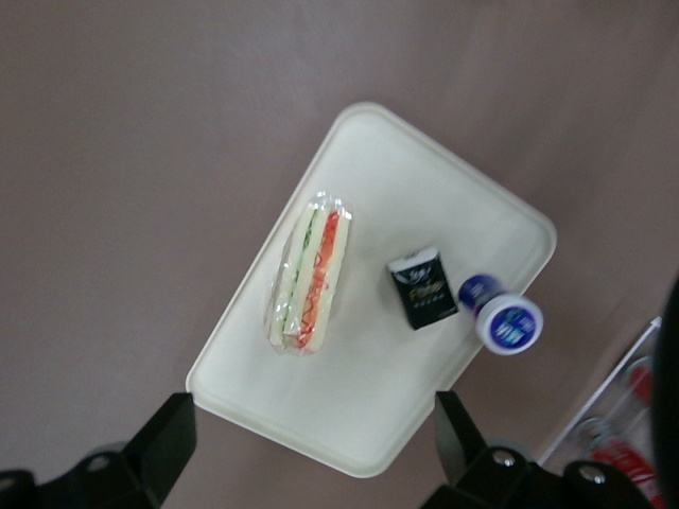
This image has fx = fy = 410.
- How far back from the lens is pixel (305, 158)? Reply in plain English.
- The distance between the lens and pixel (305, 158) is 39.7 cm.
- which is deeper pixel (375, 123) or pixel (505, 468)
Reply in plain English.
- Of pixel (375, 123) and pixel (505, 468), the more distant from the viewpoint is pixel (375, 123).
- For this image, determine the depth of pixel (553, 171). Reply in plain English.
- The z-distance from the camera to pixel (553, 171) is 41.0 cm.
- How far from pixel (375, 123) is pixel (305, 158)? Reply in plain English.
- The distance of pixel (305, 158) from pixel (375, 123) is about 7.5 cm.
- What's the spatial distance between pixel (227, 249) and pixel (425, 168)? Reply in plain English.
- The estimated distance from pixel (425, 168) to pixel (227, 249) is 21.6 cm.
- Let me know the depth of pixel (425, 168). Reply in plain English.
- Pixel (425, 168) lies at roughly 40.3 cm from the camera.
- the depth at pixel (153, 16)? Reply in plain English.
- The range from the camera to pixel (153, 16) is 35.7 cm.
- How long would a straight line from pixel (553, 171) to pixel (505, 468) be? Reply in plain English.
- The 3D distance between pixel (553, 171) and pixel (505, 468) comes to 38.7 cm.
